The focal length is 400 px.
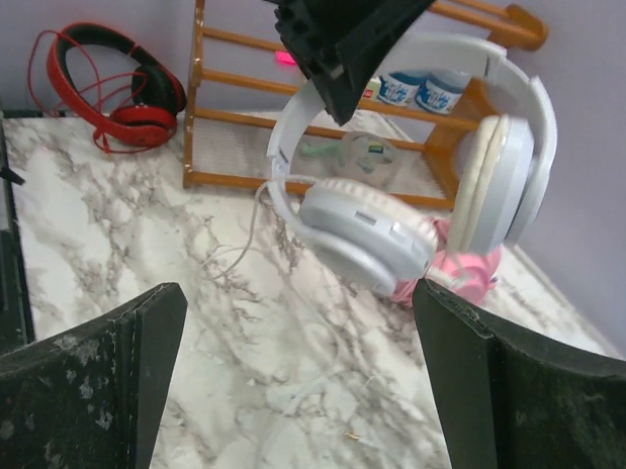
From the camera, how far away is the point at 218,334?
0.436m

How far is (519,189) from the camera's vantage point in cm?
22.7

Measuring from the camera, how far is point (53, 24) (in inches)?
22.01

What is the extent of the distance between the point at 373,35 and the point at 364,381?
0.355m

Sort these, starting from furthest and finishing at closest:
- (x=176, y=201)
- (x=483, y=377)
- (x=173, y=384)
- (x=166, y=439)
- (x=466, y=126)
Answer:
1. (x=466, y=126)
2. (x=176, y=201)
3. (x=173, y=384)
4. (x=166, y=439)
5. (x=483, y=377)

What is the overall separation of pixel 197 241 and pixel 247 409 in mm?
223

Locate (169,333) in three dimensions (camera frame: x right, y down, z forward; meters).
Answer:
(-0.048, 0.033, 0.132)

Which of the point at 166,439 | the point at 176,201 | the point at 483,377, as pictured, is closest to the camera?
the point at 483,377

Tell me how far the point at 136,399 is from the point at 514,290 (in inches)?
25.66

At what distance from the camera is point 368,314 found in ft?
1.697

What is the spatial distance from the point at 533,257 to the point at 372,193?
59.9 centimetres

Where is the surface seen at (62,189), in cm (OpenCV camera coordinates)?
(-32.3, -5.8, 50.5)

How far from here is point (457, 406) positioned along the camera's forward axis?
106 mm

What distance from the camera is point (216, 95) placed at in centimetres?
73.8

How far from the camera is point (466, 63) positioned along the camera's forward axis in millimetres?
305

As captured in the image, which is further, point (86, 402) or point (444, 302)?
point (444, 302)

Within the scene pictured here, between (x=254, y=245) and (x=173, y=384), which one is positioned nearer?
(x=173, y=384)

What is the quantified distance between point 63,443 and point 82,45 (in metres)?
0.650

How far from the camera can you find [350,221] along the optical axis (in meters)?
0.226

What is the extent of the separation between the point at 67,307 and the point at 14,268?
7.5 centimetres

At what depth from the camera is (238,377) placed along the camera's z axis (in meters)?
0.410

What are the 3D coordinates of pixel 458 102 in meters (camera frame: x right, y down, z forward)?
(0.257, -0.233, 0.698)

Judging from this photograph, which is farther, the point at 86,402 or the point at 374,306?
the point at 374,306
